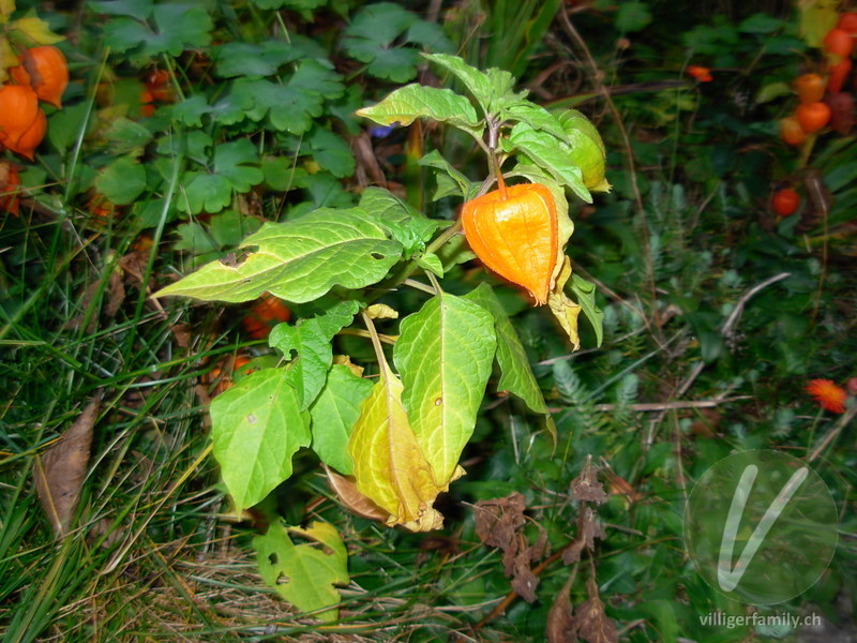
Query: I'd like the real length of the orange lantern husk near (515, 235), please. Measure in centimeters.
Result: 5.1 centimeters
Query: I'd like the real length of the green leaf near (299, 259), please. Measure in centimeters.
Result: 9.4 centimeters
Query: Measure the width of the yellowing leaf near (445, 376) from the image. Measure in centimeters.
Result: 3.6 centimeters
